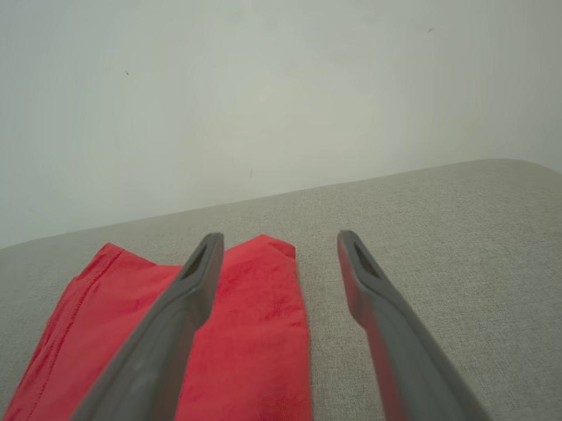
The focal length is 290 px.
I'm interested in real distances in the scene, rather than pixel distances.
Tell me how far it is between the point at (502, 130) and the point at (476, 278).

490 mm

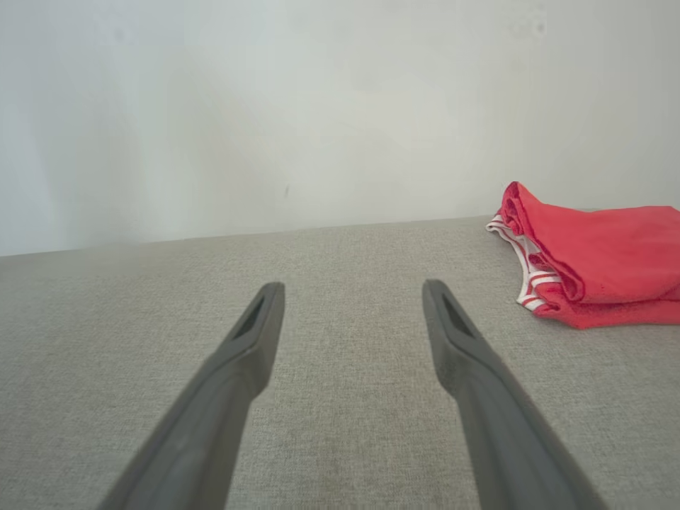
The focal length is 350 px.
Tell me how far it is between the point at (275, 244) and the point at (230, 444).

342 mm

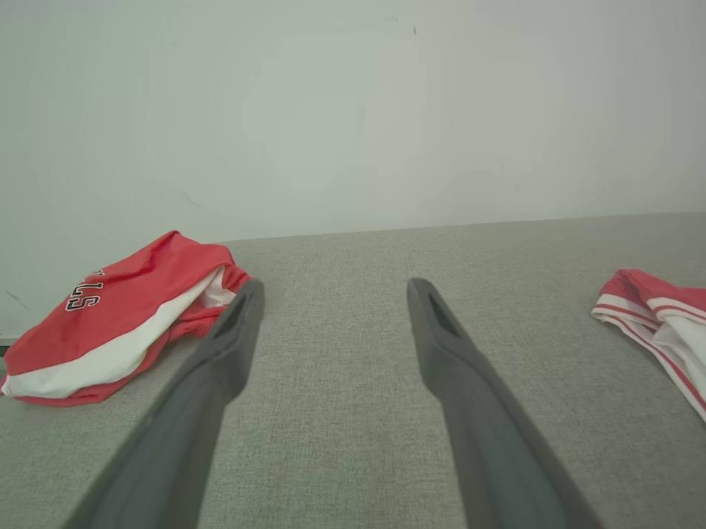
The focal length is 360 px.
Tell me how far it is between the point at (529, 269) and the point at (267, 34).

487 mm

